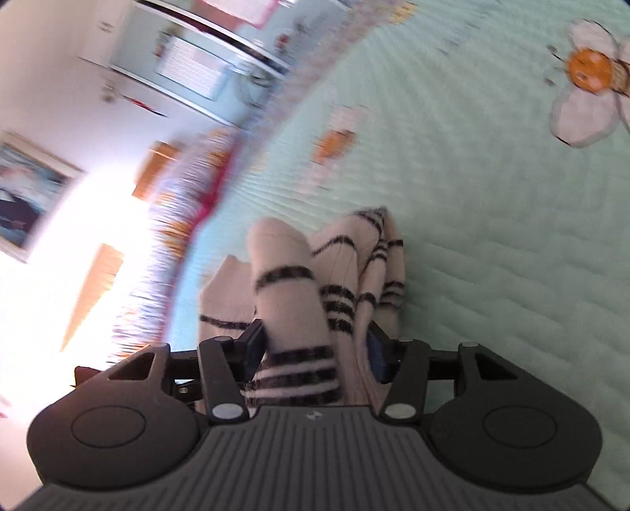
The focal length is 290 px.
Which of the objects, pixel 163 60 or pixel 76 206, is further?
pixel 163 60

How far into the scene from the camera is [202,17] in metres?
1.56

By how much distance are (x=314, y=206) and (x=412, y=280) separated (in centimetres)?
22.4

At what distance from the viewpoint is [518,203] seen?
0.475 feet

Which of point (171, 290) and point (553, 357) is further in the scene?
point (171, 290)

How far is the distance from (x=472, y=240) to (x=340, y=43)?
897mm

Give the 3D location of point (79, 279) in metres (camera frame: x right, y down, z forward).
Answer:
(-1.277, 0.123, 1.204)

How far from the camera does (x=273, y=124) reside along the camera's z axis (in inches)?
39.52

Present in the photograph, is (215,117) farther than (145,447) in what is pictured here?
Yes

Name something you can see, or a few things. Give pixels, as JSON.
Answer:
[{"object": "window", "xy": [189, 67]}]

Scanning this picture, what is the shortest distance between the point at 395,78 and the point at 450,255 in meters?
0.30

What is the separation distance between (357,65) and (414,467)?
640 mm

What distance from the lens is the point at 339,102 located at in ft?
1.62

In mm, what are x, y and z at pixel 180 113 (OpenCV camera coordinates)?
(-1172, -1248, 2131)

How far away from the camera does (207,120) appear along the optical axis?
2.33 metres

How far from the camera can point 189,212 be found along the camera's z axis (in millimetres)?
1202

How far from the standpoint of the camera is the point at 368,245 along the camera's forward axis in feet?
0.55

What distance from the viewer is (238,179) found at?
108.1 cm
